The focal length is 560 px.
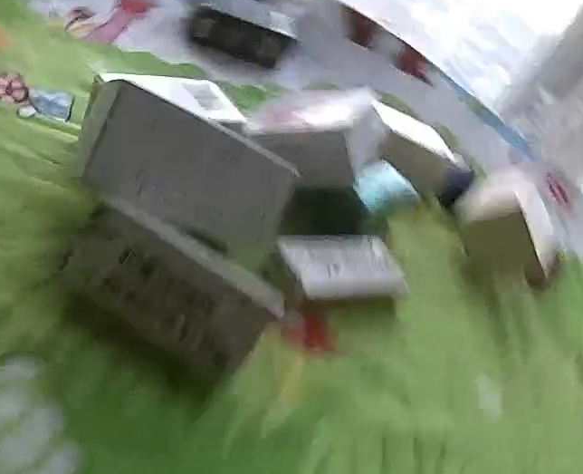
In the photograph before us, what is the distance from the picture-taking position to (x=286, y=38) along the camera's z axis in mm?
444

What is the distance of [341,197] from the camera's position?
0.990 ft

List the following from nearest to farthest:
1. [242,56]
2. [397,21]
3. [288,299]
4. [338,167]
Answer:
[288,299] < [338,167] < [242,56] < [397,21]

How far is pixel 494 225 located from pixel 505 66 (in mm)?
315

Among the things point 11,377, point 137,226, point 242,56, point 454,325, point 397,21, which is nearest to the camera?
point 11,377

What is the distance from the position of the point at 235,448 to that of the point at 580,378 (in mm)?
309

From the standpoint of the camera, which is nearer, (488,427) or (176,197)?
(176,197)

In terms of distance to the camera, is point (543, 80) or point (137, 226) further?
point (543, 80)

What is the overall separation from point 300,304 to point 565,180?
1.504 feet

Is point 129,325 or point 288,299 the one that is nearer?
point 129,325

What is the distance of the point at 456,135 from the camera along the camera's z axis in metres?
0.519

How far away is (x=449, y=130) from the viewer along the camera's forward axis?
51.7 cm

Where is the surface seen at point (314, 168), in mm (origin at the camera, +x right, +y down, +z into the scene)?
(13, -36, 289)

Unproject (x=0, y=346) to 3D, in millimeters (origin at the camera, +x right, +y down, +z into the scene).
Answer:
(-95, 34, 163)

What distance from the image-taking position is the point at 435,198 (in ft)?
1.441

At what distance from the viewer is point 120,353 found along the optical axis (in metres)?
0.186

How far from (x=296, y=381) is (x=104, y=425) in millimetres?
84

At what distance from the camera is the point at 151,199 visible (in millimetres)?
199

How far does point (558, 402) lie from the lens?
0.328 m

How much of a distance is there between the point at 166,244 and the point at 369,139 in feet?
0.560

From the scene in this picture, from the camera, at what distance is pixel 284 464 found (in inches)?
7.38

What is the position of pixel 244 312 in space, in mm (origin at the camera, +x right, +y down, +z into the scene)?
(-16, 26, 194)
